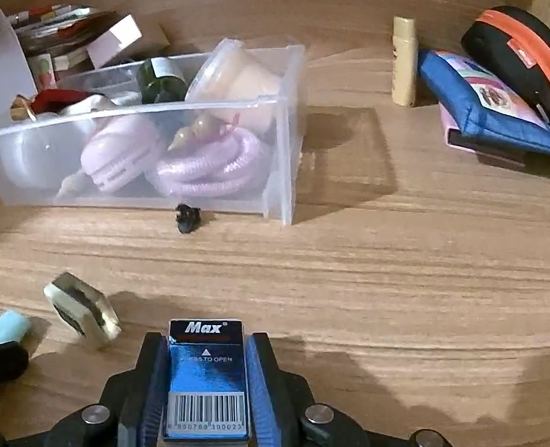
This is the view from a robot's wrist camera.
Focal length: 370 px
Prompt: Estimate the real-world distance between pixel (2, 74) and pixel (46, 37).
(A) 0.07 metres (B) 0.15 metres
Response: A

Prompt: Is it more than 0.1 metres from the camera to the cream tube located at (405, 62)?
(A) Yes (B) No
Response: A

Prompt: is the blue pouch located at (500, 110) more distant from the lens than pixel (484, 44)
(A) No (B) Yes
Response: A

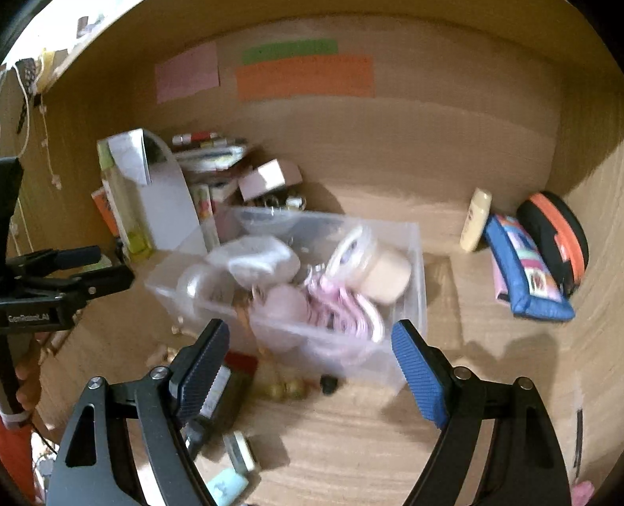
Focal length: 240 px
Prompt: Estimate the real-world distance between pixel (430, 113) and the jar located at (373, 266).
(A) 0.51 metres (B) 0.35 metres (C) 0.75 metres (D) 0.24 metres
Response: D

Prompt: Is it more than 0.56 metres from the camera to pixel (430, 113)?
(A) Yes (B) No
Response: B

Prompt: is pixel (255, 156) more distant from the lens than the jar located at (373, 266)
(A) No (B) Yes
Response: B

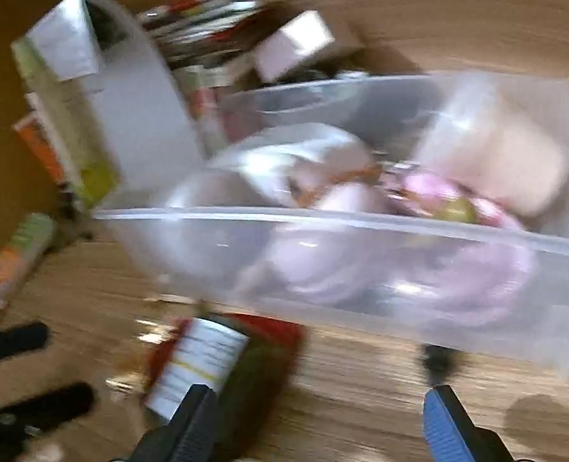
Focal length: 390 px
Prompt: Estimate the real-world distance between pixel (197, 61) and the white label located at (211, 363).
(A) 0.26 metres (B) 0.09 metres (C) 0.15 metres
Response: A

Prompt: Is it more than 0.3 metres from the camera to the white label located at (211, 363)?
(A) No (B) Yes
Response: A

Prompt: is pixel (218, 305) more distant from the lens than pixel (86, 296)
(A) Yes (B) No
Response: B

